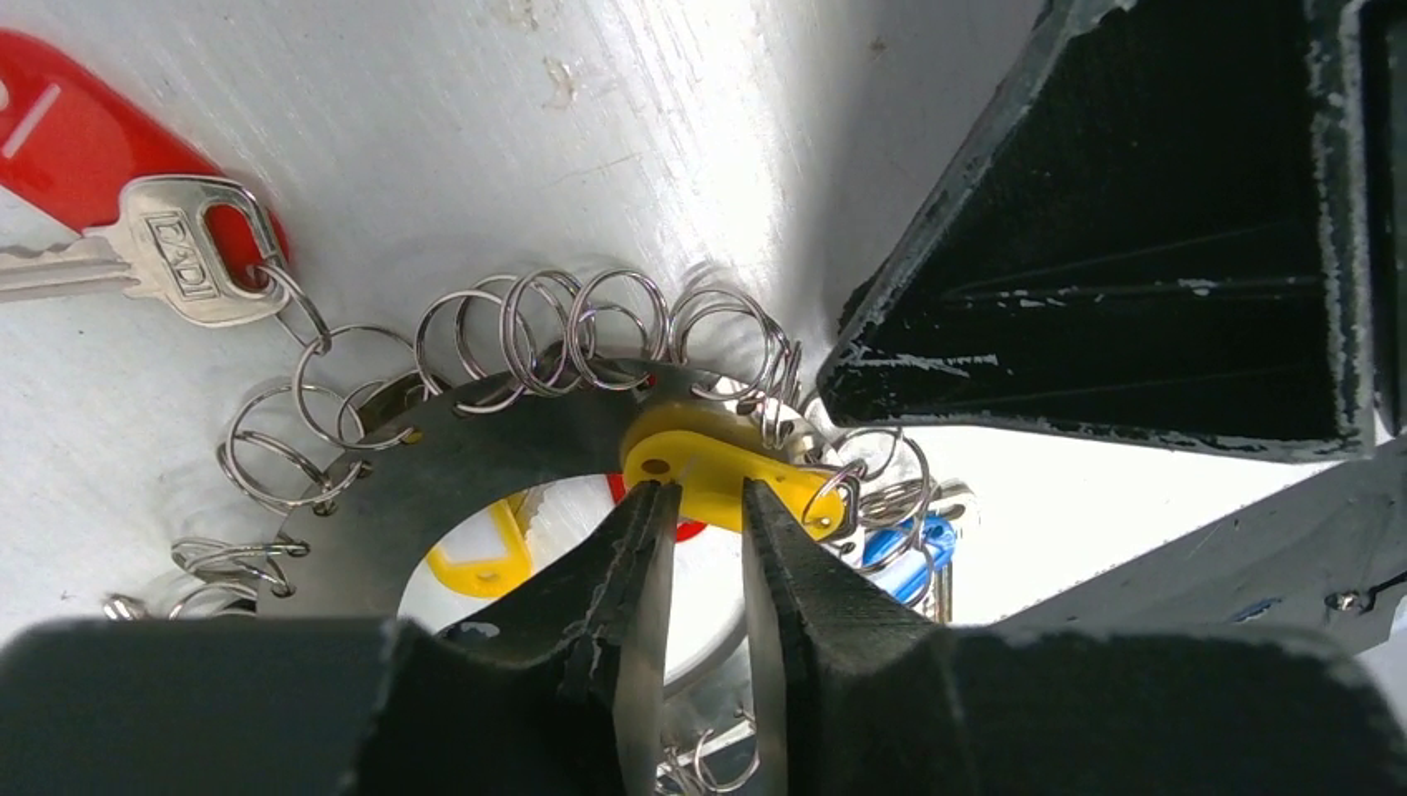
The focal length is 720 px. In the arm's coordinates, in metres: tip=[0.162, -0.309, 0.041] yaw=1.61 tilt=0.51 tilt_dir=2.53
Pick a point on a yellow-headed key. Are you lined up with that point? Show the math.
Yellow-headed key: pixel (717, 466)
Going straight down, the gripper lands at: (706, 493)
Gap right in the image: about 0.001 m
Gap up in the image: about 0.008 m
Image right, in the arm's axes = (cos(yaw), sin(yaw)) = (cos(1.61), sin(1.61)) = (-0.039, 0.999)
Image up, in the arm's axes = (-sin(yaw), cos(yaw)) = (-0.999, -0.039)
Move = gap right * image right + gap up * image up = 0.001 * (-0.039, 0.999) + 0.008 * (-0.999, -0.039) = (-0.008, 0.001) m
New position = tip + move = (0.162, -0.309) + (-0.008, 0.001) = (0.154, -0.308) m
Length of the move = sqrt((-0.008)^2 + 0.001^2) = 0.008 m
Lined up (within 0.02 m)? 0.008 < 0.02, so yes
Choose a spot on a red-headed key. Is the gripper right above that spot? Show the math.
Red-headed key: pixel (73, 116)
Going straight down, the gripper lands at: (706, 493)
Gap right in the image: about -0.091 m
Gap up in the image: about 0.075 m
Image right, in the arm's axes = (cos(yaw), sin(yaw)) = (cos(1.61), sin(1.61)) = (-0.039, 0.999)
Image up, in the arm's axes = (-sin(yaw), cos(yaw)) = (-0.999, -0.039)
Move = gap right * image right + gap up * image up = -0.091 * (-0.039, 0.999) + 0.075 * (-0.999, -0.039) = (-0.071, -0.094) m
New position = tip + move = (0.162, -0.309) + (-0.071, -0.094) = (0.091, -0.403) m
Length of the move = sqrt((-0.071)^2 + (-0.094)^2) = 0.118 m
Lined up (within 0.02 m)? 0.118 >= 0.02, so no
